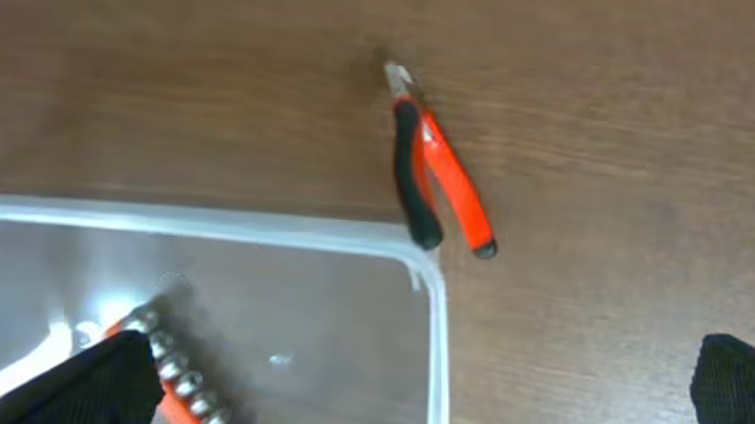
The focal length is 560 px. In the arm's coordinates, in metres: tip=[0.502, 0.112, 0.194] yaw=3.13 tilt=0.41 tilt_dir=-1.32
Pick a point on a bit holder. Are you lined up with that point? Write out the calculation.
Bit holder: pixel (191, 390)
Where the gripper would land: (463, 208)
Offset right in the picture: about -0.149 m
Offset up in the picture: about -0.104 m
Picture right, in the arm's axes = (cos(yaw), sin(yaw)) = (cos(3.13), sin(3.13)) = (-1.000, 0.012)
Picture up, in the arm's axes = (-sin(yaw), cos(yaw)) = (-0.012, -1.000)
Move = offset right * picture right + offset up * picture up = -0.149 * (-1.000, 0.012) + (-0.104) * (-0.012, -1.000) = (0.150, 0.102) m
Target = tip + move = (0.502, 0.112) + (0.150, 0.102) = (0.652, 0.214) m
Distance to move = sqrt(0.150^2 + 0.102^2) = 0.181 m
Lined up (within 0.02 m)? 0.181 >= 0.02, so no
